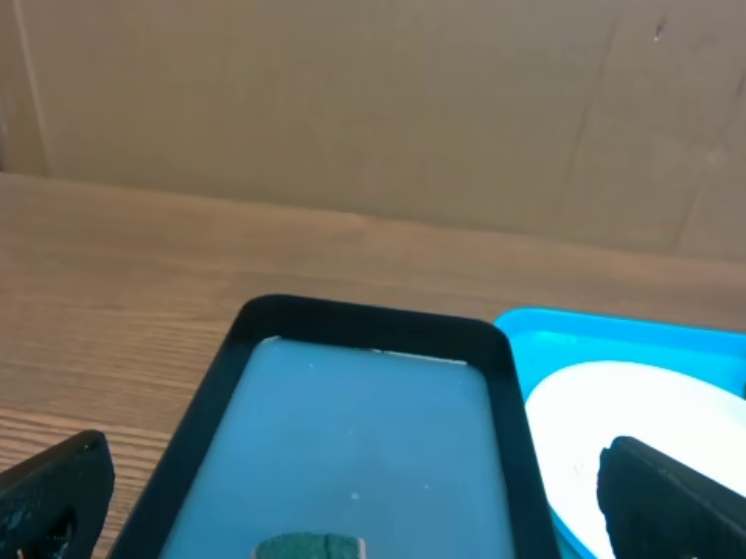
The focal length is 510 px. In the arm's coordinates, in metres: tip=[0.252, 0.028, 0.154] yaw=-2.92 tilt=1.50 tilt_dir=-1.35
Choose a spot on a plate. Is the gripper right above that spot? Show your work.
Plate: at (602, 401)
Where the gripper would land: below the image
Gap right in the image ~ 0.181 m
Gap up in the image ~ 0.189 m
Image right, in the arm's axes = (cos(yaw), sin(yaw)) = (cos(-2.92), sin(-2.92)) = (-0.976, -0.220)
Image up, in the arm's axes = (-sin(yaw), cos(yaw)) = (0.220, -0.976)
Move = gap right * image right + gap up * image up = 0.181 * (-0.976, -0.220) + 0.189 * (0.220, -0.976) = (-0.135, -0.224) m
Goal = tip + move = (0.252, 0.028) + (-0.135, -0.224) = (0.117, -0.196) m
Length of the move = sqrt((-0.135)**2 + (-0.224)**2) = 0.262 m
Lined up (within 0.02 m)? 0.262 >= 0.02, so no
